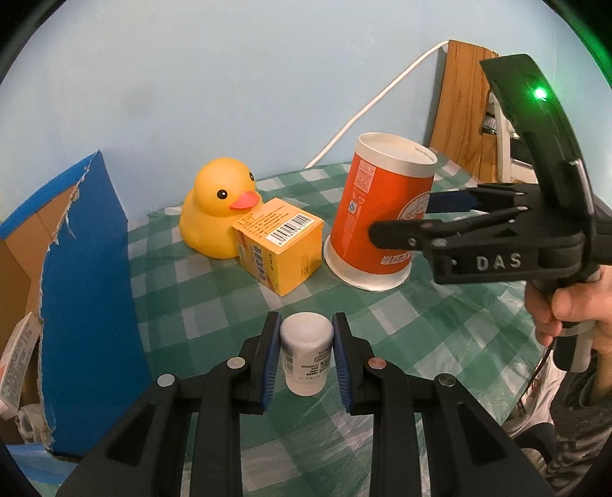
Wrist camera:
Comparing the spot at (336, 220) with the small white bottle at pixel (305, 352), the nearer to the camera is the small white bottle at pixel (305, 352).
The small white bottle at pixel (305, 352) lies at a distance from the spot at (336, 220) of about 12.0 cm.
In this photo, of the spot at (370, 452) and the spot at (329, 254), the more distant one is the spot at (329, 254).
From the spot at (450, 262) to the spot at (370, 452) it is 12.2 cm.
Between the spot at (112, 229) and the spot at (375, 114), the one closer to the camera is the spot at (112, 229).
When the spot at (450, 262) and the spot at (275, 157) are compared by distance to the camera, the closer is the spot at (450, 262).
